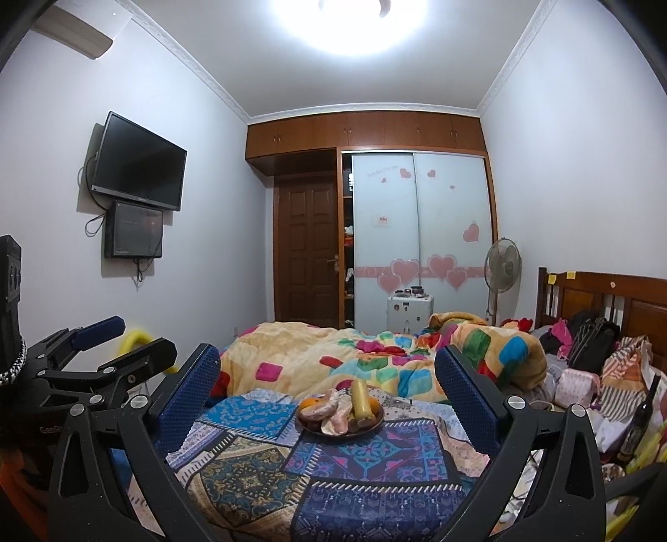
> Which one is closer up, point 153,304 or point 219,204?
Comparing point 153,304 with point 219,204, the nearer to the camera is point 153,304.
> Which one is closer up, point 430,111 or point 376,76?
Comparing point 430,111 with point 376,76, the nearer to the camera is point 376,76.
> Which one is closer up, point 150,200 or point 227,129?
Comparing point 150,200 with point 227,129, the nearer to the camera is point 150,200.
> point 361,159 further than 100 cm from cam
(yes/no)
Yes.
> Give the 3D distance separating point 153,304 and point 430,111.
Between point 153,304 and point 430,111, the distance is 297 cm.
